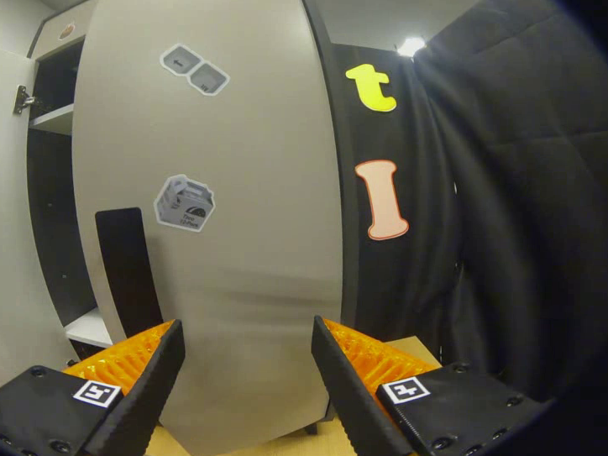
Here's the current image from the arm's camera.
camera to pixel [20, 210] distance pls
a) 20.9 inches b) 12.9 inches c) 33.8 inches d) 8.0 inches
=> b)
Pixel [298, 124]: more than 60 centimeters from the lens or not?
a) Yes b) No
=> b)
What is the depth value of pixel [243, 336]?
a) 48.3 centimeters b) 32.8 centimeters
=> b)
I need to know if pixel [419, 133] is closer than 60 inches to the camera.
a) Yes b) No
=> a)
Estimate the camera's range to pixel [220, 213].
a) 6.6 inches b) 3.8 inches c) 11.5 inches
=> c)
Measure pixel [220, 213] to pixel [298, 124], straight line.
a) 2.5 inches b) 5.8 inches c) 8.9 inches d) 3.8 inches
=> b)
